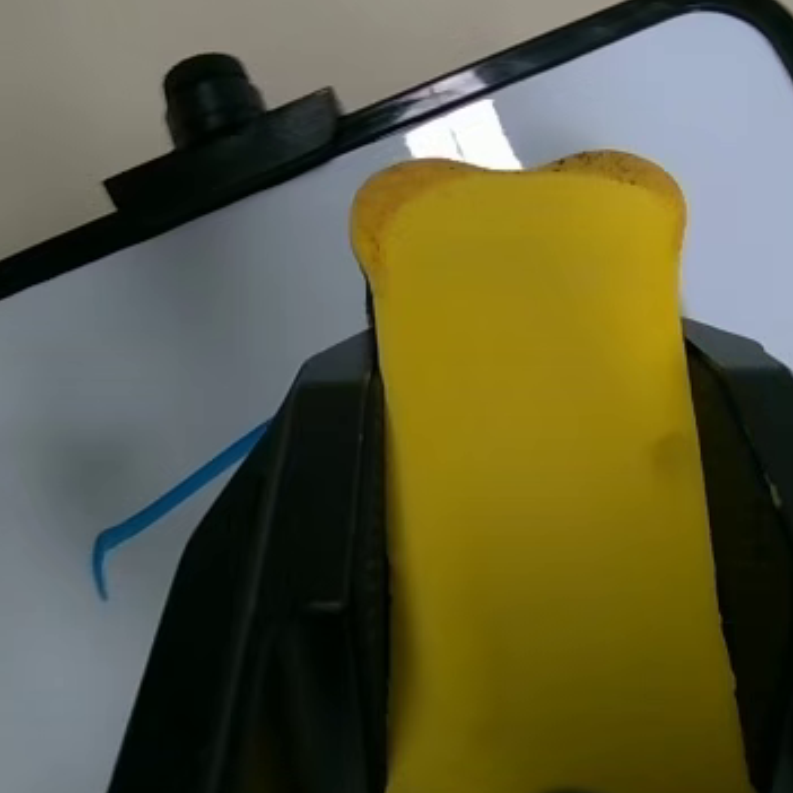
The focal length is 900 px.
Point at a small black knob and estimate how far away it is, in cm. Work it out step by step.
Position in the image: (213, 100)
Edge pixels: (167, 109), (251, 83)
Apparent size = √((251 - 167)² + (109 - 83)²) = 88 px
Actual size ≈ 1.3 cm
Distance from the camera = focal length · actual size / apparent size = 900 · 1.3 / 88 = 13.3 cm
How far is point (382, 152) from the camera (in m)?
0.129
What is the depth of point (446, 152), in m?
0.129
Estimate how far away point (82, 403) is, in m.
0.123
